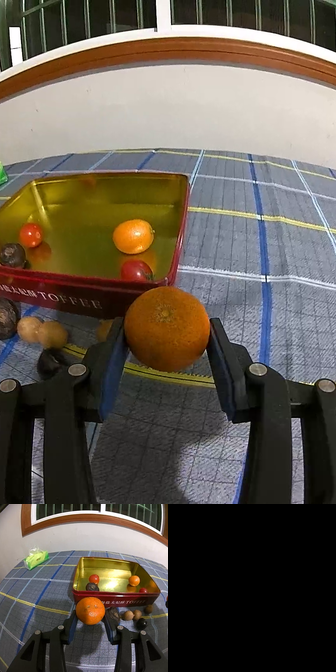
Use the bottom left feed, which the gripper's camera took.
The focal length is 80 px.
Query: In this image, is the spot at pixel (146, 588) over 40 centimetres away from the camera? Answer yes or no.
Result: No.
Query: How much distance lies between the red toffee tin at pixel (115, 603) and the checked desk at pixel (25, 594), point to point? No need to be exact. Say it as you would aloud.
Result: Twenty-seven centimetres.
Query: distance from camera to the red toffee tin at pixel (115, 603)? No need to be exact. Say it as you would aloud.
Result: Sixteen centimetres.
